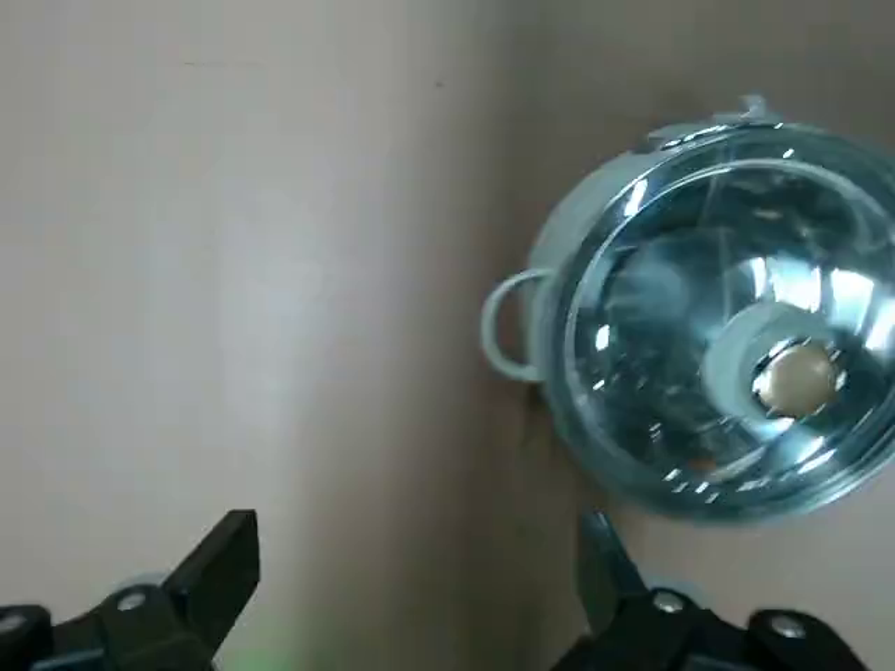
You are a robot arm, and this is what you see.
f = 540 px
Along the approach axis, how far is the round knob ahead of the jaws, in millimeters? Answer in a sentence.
For the fingertips to be even with the round knob, the arm must advance 104mm.
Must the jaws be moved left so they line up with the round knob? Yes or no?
no
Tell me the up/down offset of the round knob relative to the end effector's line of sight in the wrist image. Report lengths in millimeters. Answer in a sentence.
Measured in the wrist cam image, the round knob's vertical distance from the end effector's aim line is 21mm up.
